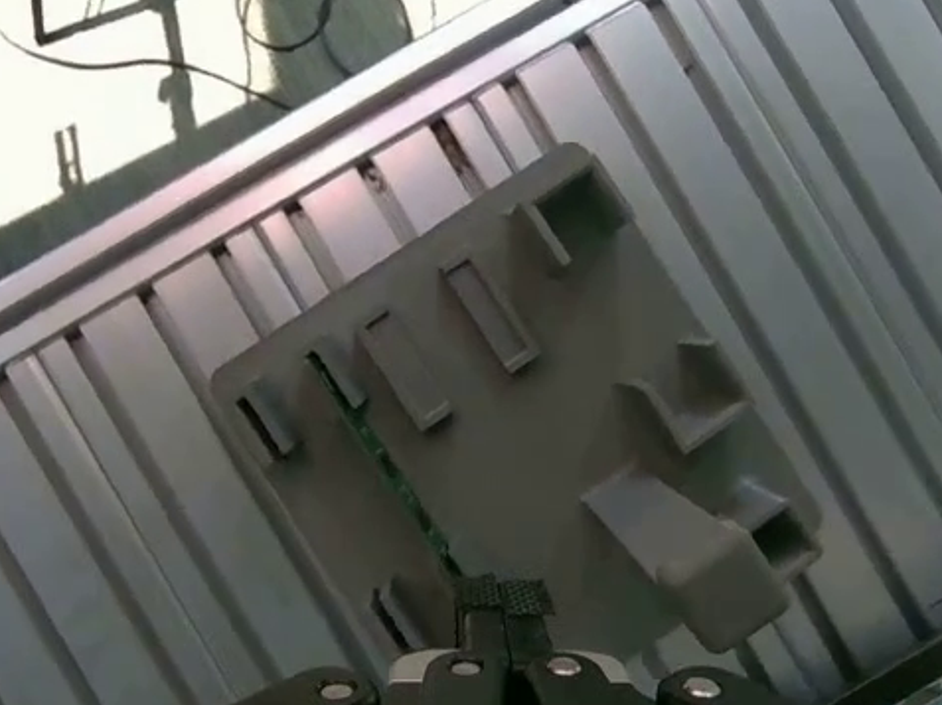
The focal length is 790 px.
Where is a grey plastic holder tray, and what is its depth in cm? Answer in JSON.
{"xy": [524, 360], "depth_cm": 34.9}
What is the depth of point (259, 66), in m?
1.204
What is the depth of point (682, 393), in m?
0.360
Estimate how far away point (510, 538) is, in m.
0.359
